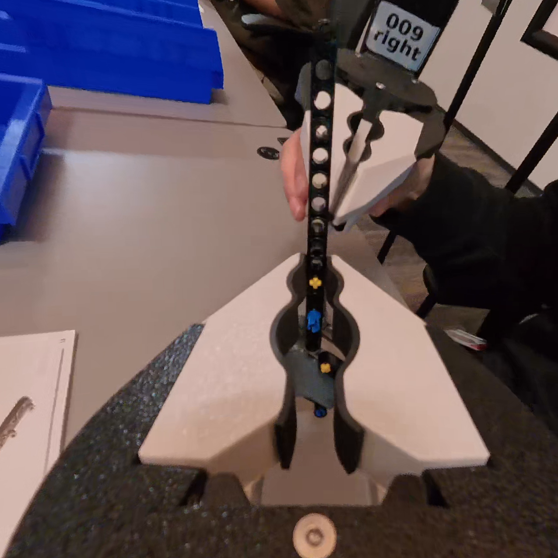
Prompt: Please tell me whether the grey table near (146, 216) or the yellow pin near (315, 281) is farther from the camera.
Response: grey table

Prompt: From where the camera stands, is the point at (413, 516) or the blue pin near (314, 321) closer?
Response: point at (413, 516)

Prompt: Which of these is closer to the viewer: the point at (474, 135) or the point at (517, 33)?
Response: point at (517, 33)

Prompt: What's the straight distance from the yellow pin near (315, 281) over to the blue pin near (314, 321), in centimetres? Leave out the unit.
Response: 1.8

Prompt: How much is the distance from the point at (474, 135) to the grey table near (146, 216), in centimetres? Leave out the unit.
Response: 323.8

